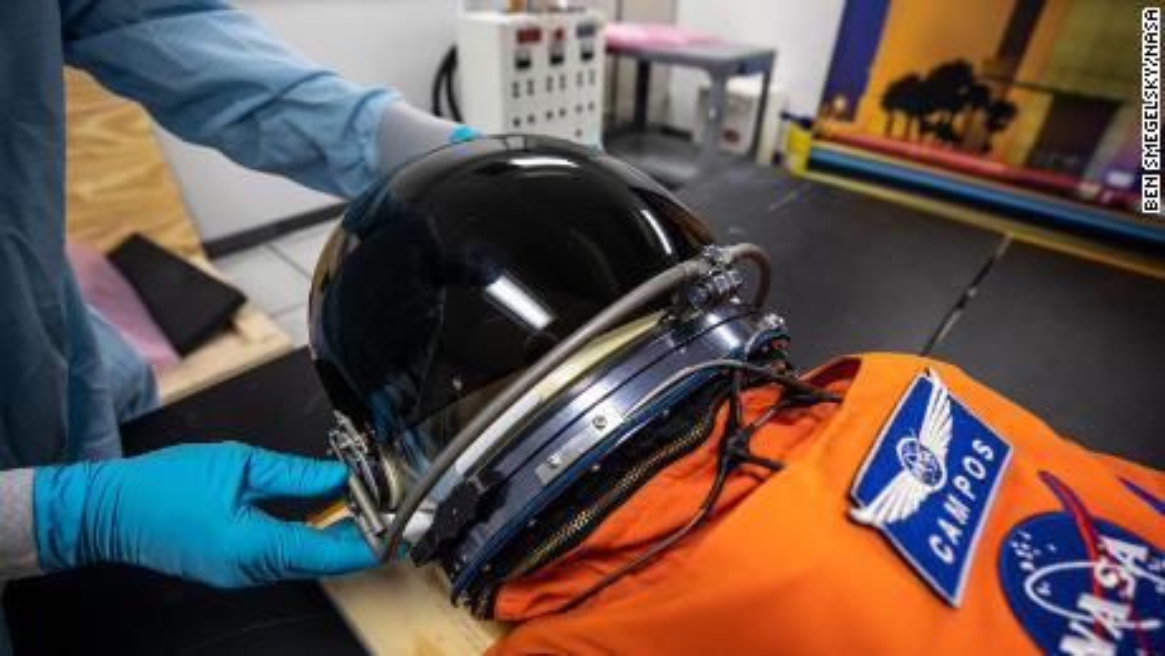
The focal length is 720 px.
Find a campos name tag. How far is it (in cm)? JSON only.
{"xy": [930, 482], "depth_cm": 39.5}
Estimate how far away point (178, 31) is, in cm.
69.4
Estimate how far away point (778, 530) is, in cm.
35.7
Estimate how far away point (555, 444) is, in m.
0.397
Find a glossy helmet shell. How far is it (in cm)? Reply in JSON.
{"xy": [477, 279], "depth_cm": 41.3}
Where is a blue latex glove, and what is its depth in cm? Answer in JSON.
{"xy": [193, 515], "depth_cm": 47.5}
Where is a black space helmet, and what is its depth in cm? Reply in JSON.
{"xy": [517, 345], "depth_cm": 40.9}
